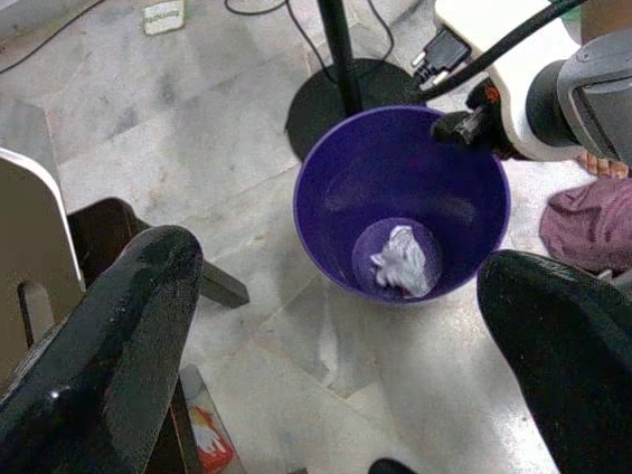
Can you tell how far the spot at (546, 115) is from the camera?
230 millimeters
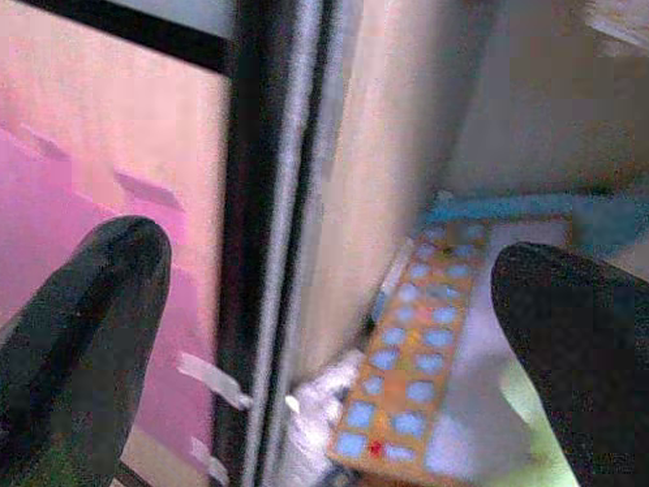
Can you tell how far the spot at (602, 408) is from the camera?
73 millimeters
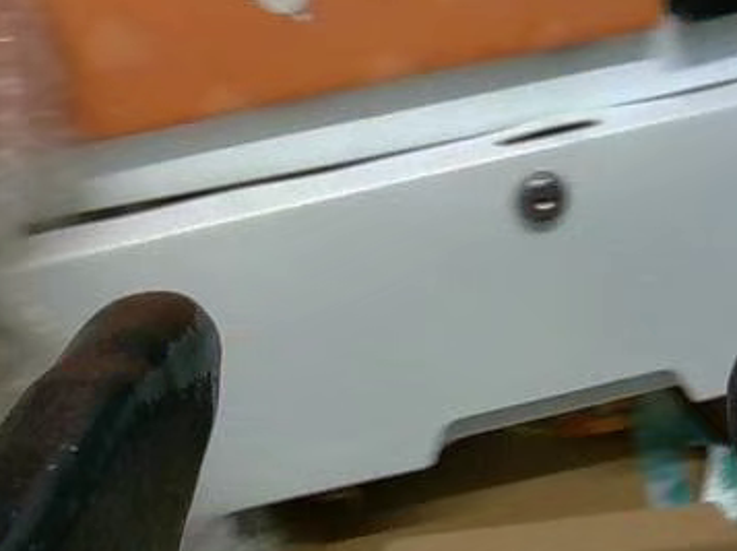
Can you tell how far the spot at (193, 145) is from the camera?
335 millimeters
